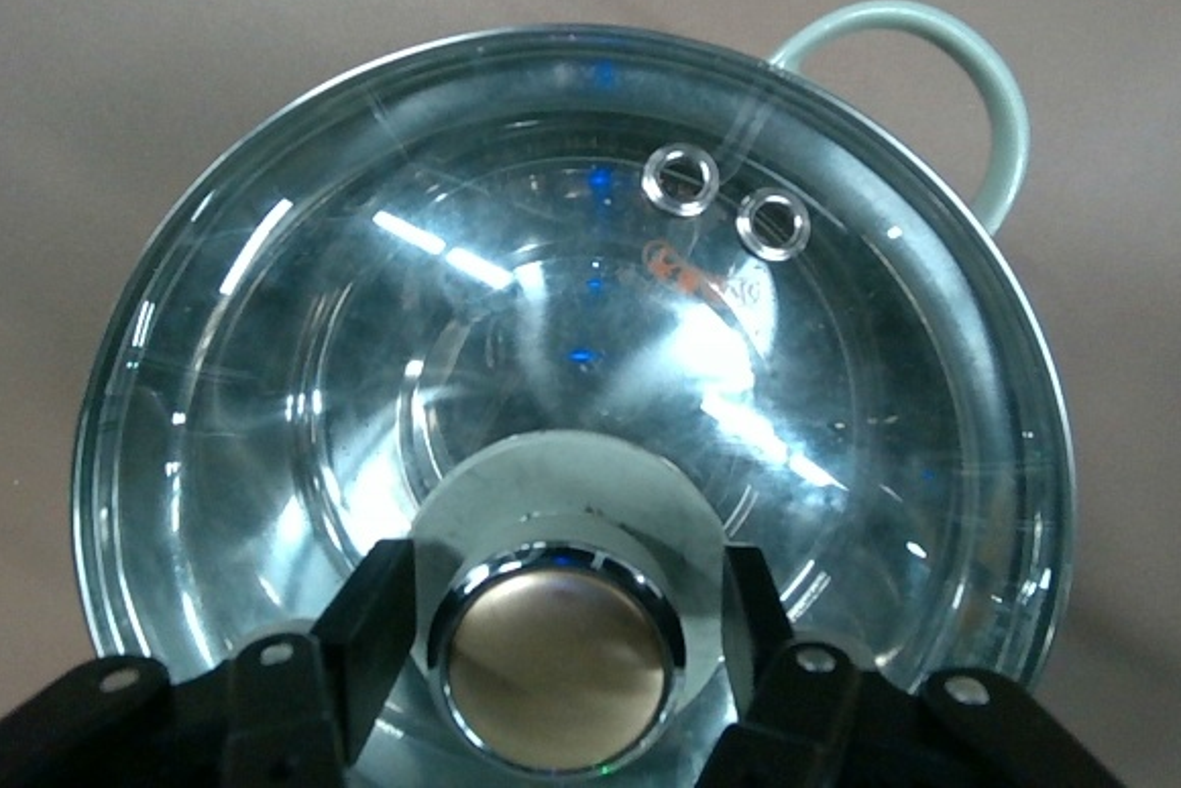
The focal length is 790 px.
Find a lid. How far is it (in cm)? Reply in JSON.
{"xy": [640, 239], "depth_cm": 23.8}
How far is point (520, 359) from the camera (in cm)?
26.0
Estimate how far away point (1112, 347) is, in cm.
32.1
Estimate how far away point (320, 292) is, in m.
0.211
